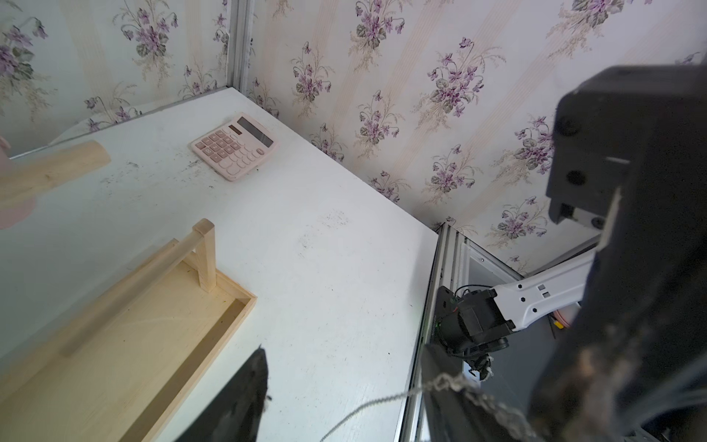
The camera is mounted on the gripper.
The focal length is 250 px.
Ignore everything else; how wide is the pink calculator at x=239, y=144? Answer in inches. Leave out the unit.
5.8

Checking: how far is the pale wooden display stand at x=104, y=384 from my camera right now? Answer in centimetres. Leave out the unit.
28.1

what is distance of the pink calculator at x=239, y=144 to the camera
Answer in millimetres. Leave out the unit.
550

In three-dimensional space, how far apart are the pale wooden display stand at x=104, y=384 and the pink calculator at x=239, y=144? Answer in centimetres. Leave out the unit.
42.6

